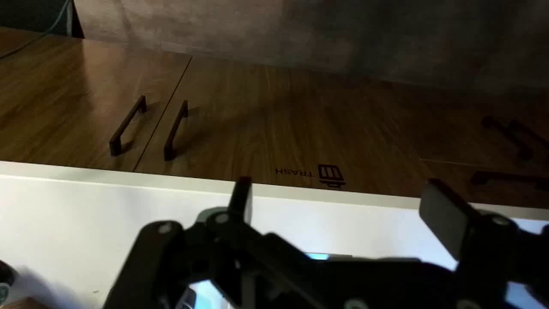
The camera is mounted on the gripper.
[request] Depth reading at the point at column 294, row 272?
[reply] approx. 0.082 meters
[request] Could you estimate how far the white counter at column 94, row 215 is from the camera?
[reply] approx. 0.596 meters
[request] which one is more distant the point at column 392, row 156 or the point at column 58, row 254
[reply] the point at column 392, row 156
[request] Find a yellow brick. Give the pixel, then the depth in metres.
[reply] not found
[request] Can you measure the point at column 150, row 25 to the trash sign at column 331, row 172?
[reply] approx. 0.956 meters
